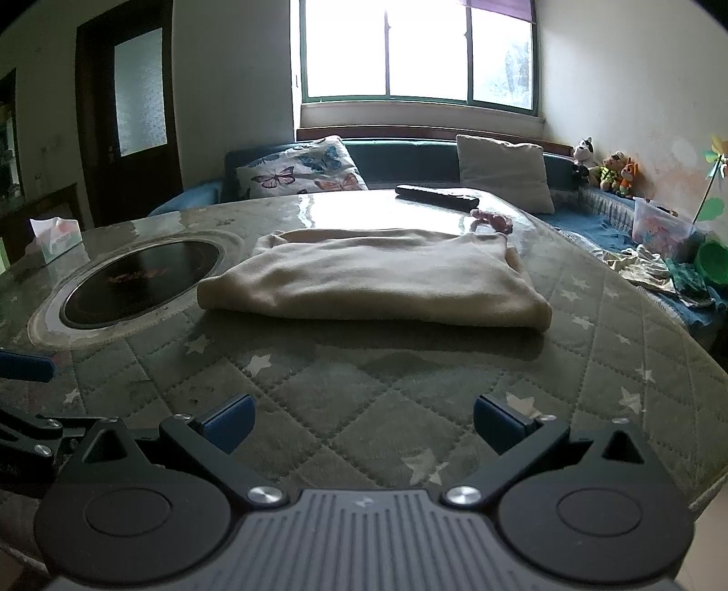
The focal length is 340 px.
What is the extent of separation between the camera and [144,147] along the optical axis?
197.6 cm

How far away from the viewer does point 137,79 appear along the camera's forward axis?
164.2 centimetres

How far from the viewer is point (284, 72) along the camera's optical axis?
5.257 ft

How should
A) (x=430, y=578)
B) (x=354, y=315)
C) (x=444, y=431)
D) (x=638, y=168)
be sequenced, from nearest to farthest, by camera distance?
(x=430, y=578) < (x=444, y=431) < (x=354, y=315) < (x=638, y=168)

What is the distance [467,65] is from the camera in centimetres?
218.5

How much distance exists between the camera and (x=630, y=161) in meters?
1.467

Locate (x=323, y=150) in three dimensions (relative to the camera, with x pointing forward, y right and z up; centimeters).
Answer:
(163.0, -22.4, 87.3)

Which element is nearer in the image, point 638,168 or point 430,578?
point 430,578

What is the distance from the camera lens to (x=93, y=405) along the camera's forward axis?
0.173 m

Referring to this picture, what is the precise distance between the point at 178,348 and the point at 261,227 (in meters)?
0.290

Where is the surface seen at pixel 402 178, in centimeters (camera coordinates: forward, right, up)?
(187.0, 21.8, 80.5)

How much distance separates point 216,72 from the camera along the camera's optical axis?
5.013 feet

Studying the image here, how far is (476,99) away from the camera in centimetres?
236.6

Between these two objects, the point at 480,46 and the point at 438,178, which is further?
the point at 480,46

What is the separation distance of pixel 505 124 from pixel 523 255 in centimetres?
273.4

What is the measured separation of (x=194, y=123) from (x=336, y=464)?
2.273 meters

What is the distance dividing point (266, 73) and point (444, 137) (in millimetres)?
1308

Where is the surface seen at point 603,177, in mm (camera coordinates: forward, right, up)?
(1661, 1556, 901)

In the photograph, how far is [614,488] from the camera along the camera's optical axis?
0.047 meters

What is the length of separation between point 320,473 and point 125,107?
9.741 ft

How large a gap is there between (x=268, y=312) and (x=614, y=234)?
1.899 meters

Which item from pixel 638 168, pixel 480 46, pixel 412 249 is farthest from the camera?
pixel 480 46

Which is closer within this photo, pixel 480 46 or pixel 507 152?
pixel 507 152
